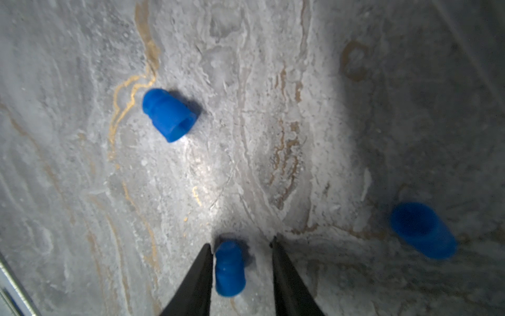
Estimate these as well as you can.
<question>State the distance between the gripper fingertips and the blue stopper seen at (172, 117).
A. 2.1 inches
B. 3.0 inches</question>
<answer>B</answer>
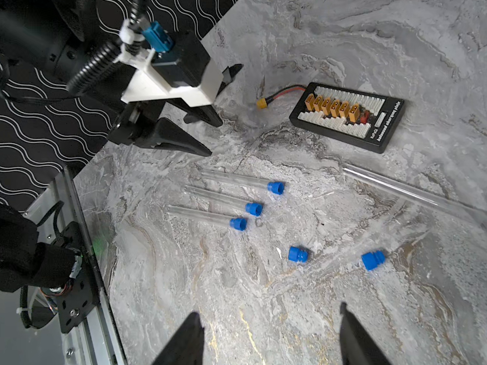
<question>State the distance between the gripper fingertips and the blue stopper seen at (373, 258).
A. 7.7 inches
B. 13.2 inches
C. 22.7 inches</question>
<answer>A</answer>
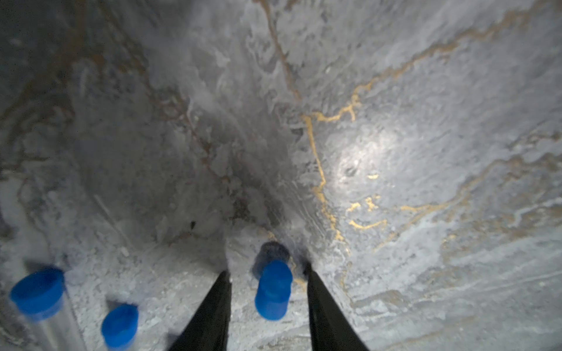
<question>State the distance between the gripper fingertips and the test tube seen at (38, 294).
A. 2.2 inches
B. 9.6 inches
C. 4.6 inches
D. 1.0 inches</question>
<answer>C</answer>
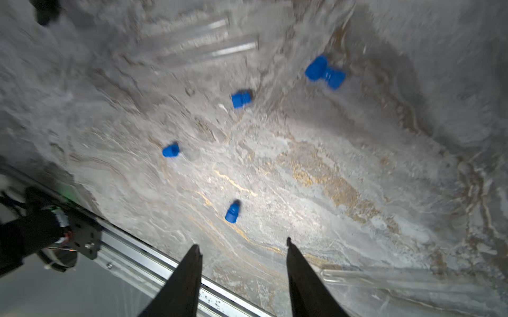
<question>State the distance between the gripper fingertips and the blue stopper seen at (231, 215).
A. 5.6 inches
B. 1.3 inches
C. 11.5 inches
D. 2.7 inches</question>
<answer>A</answer>
